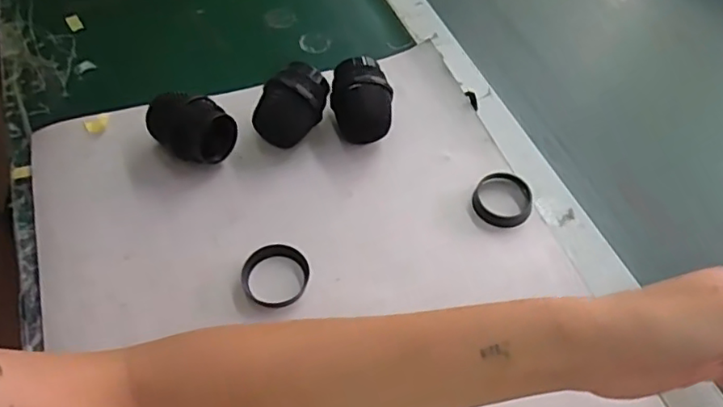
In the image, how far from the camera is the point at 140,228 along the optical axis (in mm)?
416

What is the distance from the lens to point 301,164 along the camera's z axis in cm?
45.4

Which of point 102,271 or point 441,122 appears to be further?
point 441,122

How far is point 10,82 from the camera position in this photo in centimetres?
49.6

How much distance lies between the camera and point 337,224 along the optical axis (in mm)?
416

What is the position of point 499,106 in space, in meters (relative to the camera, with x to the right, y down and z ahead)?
(0.119, -0.083, 0.501)

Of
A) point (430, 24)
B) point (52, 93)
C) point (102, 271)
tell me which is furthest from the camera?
point (430, 24)

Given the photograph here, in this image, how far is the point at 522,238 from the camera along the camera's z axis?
1.376ft

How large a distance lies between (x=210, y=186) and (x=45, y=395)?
0.215 meters

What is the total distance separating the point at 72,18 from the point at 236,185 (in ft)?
0.866

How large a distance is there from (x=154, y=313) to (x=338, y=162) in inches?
6.85

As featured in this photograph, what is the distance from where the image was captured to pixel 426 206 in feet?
1.413

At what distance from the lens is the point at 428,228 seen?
0.420 m

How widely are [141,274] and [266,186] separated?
0.356ft

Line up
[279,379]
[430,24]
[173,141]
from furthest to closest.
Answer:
[430,24] > [173,141] > [279,379]

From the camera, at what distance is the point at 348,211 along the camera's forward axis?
1.392ft

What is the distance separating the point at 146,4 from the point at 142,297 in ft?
1.077

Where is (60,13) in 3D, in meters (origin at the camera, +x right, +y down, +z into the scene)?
(-0.284, -0.179, 0.557)

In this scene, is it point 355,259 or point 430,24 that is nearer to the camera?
point 355,259

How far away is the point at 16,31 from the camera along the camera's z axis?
0.547 metres

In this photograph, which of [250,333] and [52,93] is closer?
[250,333]

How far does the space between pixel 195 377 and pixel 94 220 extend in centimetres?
19.5

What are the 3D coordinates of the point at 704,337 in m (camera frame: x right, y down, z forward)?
(0.155, 0.060, 0.258)
